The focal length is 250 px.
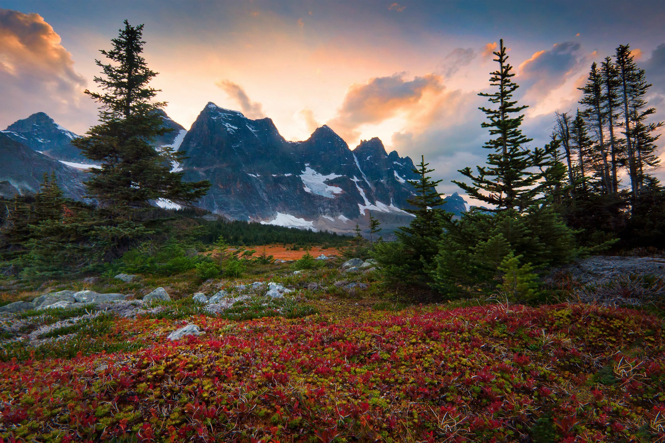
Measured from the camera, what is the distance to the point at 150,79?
20.7m

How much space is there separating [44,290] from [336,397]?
19.6 m

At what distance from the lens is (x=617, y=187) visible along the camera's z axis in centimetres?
2417

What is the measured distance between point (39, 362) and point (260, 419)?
14.9 ft

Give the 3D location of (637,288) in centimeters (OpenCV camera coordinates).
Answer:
(747, 164, 606)

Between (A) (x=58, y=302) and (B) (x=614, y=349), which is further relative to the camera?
(A) (x=58, y=302)

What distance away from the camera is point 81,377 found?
3.51 metres

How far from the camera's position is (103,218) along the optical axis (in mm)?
17641

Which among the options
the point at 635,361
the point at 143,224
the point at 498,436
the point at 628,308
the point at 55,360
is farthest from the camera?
the point at 143,224

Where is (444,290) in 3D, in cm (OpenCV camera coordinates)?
(415, 255, 920)

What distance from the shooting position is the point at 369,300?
1041 cm

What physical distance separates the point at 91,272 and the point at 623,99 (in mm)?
49456

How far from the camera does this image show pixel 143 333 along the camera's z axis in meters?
6.27

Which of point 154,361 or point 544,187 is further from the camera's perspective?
point 544,187

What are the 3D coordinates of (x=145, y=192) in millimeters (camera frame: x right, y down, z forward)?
(-13941, -2154, 18453)

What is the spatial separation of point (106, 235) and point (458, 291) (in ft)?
70.1

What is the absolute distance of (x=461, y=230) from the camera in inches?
344

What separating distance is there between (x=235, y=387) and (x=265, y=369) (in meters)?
0.56

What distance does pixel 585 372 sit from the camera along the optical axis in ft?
12.7

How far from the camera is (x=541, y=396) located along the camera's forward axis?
3.37 meters

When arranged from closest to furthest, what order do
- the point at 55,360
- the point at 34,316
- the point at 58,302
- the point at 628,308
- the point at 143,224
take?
the point at 55,360
the point at 628,308
the point at 34,316
the point at 58,302
the point at 143,224

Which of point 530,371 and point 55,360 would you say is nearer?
point 530,371

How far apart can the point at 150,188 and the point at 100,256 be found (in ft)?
19.5
